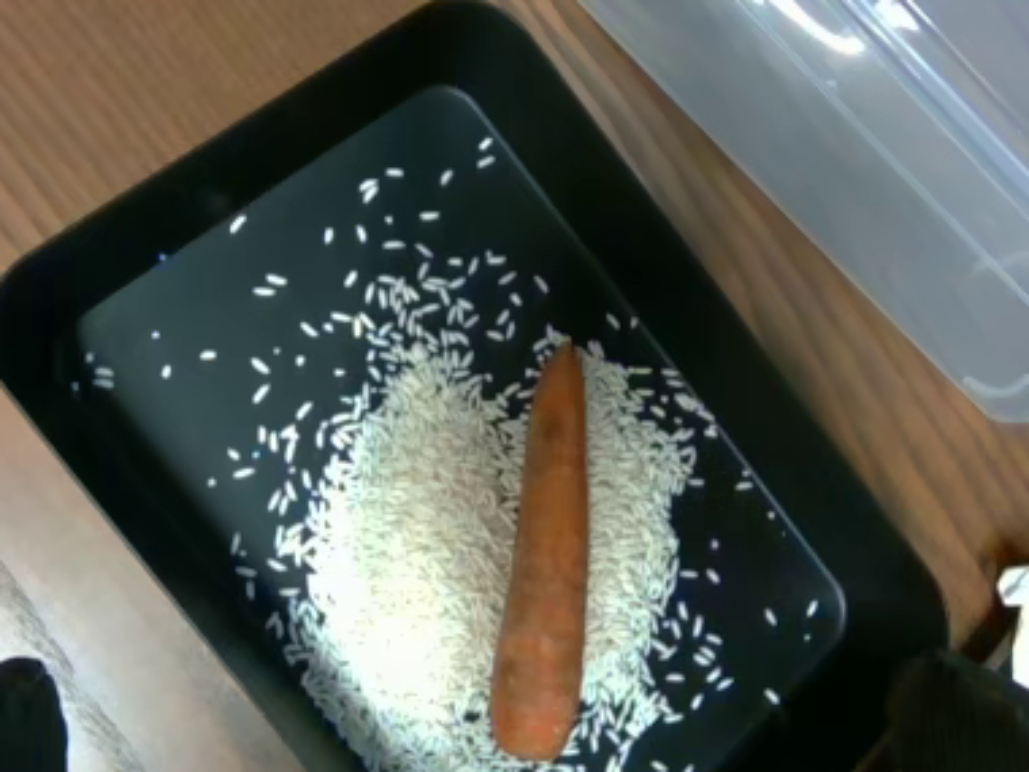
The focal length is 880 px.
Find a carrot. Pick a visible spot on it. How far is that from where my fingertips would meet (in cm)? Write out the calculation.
Where the fingertips would meet: at (463, 703), depth ~ 9.5 cm
Carrot: at (534, 686), depth ~ 26.2 cm
Ahead = object depth - fingertip depth = 26.2 - 9.5 = 16.7 cm
Right of the fingertips ~ 1.9 cm
Down from the fingertips ~ 5.4 cm
Straight-line distance = sqrt(ahead**2 + right**2 + down**2) = sqrt(16.7**2 + 1.9**2 + 5.4**2) = 17.7 cm
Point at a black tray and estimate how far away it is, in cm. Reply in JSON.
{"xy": [450, 82], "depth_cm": 30.4}
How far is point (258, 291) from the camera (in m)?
0.284
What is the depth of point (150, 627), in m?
0.267
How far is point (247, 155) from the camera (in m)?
0.266
